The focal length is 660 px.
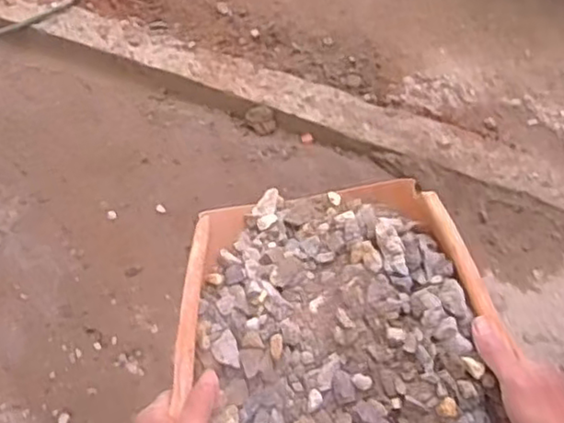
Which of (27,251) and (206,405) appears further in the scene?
(27,251)

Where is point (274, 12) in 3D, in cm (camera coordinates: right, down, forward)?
(-2.9, -63.6, 212.1)

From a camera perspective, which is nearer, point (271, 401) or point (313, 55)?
point (271, 401)

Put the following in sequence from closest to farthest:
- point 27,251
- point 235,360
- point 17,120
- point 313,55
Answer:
point 235,360
point 27,251
point 17,120
point 313,55

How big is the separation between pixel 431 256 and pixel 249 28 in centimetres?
156.0

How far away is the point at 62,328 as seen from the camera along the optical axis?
153.8 centimetres

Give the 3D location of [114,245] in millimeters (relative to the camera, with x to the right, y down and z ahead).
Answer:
(-435, 87, 1661)

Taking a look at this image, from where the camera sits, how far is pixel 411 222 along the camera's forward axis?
0.673 metres

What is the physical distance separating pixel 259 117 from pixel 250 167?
18.1cm

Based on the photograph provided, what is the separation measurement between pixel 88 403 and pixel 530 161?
133.1cm

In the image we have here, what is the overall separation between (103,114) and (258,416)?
140.4 cm

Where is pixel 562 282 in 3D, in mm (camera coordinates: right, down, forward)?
(701, 182, 1758)

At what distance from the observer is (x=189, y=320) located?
57.8 centimetres

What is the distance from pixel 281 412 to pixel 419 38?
70.96 inches

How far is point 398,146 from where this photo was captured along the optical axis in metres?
1.866

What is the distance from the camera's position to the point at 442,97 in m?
2.009

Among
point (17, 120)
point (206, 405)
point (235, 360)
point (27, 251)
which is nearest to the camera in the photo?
point (206, 405)

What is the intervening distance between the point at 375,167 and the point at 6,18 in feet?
3.985

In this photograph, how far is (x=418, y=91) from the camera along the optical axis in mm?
2007

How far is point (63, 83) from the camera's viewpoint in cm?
185.5

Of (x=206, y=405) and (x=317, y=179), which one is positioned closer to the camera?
(x=206, y=405)

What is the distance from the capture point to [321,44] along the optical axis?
6.721 ft

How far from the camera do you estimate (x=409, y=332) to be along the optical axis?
0.598 meters
